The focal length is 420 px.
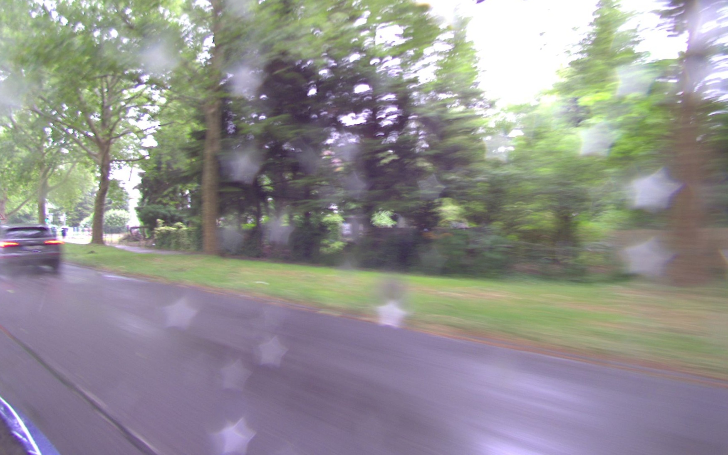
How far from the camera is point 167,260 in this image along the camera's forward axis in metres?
14.8

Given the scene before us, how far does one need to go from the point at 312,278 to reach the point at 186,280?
340 centimetres

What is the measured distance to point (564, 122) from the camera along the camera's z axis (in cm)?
1725

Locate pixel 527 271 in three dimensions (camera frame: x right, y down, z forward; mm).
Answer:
(5299, 1402, 13689)

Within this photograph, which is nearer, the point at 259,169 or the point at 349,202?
the point at 349,202

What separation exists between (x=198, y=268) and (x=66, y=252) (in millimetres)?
4885

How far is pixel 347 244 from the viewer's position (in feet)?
61.6

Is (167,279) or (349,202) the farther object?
(349,202)

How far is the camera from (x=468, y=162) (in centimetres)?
1642

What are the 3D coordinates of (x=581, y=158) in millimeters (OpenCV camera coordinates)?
(7701, -2397, 14935)

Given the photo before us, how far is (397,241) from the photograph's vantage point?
16.5 m

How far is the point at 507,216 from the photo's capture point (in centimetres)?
1718

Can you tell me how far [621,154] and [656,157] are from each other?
1613 millimetres

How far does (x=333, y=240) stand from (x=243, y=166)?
506 cm

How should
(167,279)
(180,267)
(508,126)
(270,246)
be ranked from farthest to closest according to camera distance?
(270,246) > (508,126) > (180,267) > (167,279)

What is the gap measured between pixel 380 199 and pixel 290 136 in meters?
4.70

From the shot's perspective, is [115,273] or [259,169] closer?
[115,273]

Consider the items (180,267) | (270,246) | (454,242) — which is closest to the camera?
(180,267)

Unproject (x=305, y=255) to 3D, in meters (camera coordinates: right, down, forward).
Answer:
(-2.90, 1.37, 20.70)

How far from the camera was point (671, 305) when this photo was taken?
231 inches

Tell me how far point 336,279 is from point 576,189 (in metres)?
8.90

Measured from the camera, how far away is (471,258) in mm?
15384

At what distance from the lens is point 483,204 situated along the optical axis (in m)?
16.9
